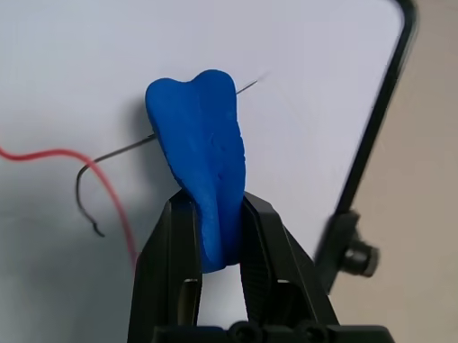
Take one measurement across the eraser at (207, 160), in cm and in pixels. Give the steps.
Physical span ≈ 6.6 cm
Edge pixels: (186, 82), (235, 262)
Apparent span = √((235 - 186)² + (262 - 82)²) = 187 px
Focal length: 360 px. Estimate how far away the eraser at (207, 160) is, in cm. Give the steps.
Distance from the camera = focal length × physical span / apparent span = 360 × 6.6 / 187 = 12.7 cm
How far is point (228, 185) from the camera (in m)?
0.123
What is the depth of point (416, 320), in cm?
16.8
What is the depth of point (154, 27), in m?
0.156
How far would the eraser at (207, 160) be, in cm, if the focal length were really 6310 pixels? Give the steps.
Distance from the camera = focal length × physical span / apparent span = 6310 × 6.6 / 187 = 222.7 cm
